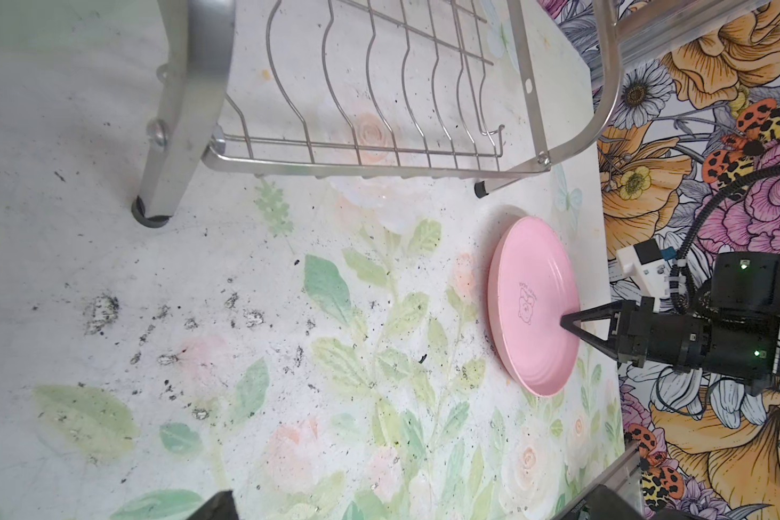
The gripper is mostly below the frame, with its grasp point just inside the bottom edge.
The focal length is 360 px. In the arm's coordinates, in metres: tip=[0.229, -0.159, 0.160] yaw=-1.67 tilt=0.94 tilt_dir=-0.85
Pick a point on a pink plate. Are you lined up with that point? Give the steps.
Pink plate: pixel (533, 292)
Going straight down, the gripper lands at: (226, 440)
Gap right in the picture ≈ 0.358 m
Gap up in the picture ≈ 0.131 m
Picture right, in the arm's axes = (cos(yaw), sin(yaw)) = (cos(-1.67), sin(-1.67)) = (-0.099, -0.995)
Picture up, in the arm's axes = (-sin(yaw), cos(yaw)) = (0.995, -0.099)
Move = gap right × picture right + gap up × picture up = 0.358 × (-0.099, -0.995) + 0.131 × (0.995, -0.099) = (0.095, -0.369) m
Goal = tip + move = (0.229, -0.159) + (0.095, -0.369) = (0.324, -0.528) m
Distance to move = √(0.095² + (-0.369)²) = 0.381 m
Lined up (within 0.02 m)? 0.381 ≥ 0.02, so no
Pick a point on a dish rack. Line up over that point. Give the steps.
Dish rack: pixel (434, 138)
Going straight down, the gripper lands at: (226, 440)
Gap right in the picture ≈ 0.167 m
Gap up in the picture ≈ 0.246 m
Picture right, in the arm's axes = (cos(yaw), sin(yaw)) = (cos(-1.67), sin(-1.67)) = (-0.099, -0.995)
Picture up, in the arm's axes = (-sin(yaw), cos(yaw)) = (0.995, -0.099)
Move = gap right × picture right + gap up × picture up = 0.167 × (-0.099, -0.995) + 0.246 × (0.995, -0.099) = (0.228, -0.191) m
Goal = tip + move = (0.229, -0.159) + (0.228, -0.191) = (0.457, -0.350) m
Distance to move = √(0.228² + (-0.191)²) = 0.297 m
Already lined up (within 0.02 m)? 0.297 ≥ 0.02, so no
